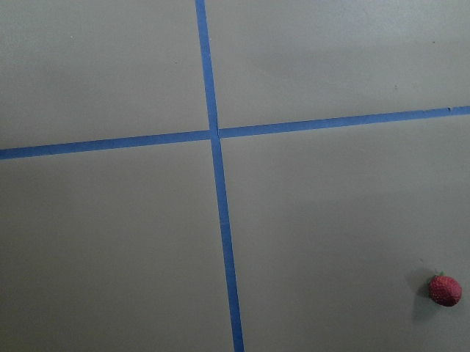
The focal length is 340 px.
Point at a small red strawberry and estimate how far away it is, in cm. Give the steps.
Position in the image: (444, 287)
Edge pixels: (438, 303), (451, 277)
Apparent size = sqrt((451 - 438)^2 + (303 - 277)^2) = 29 px
Physical size ≈ 3.0 cm
Distance from the camera = focal length * physical size / apparent size = 340 * 3.0 / 29 = 35.2 cm
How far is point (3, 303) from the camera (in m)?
0.323
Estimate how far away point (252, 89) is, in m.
0.359
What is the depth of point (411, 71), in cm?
37.7
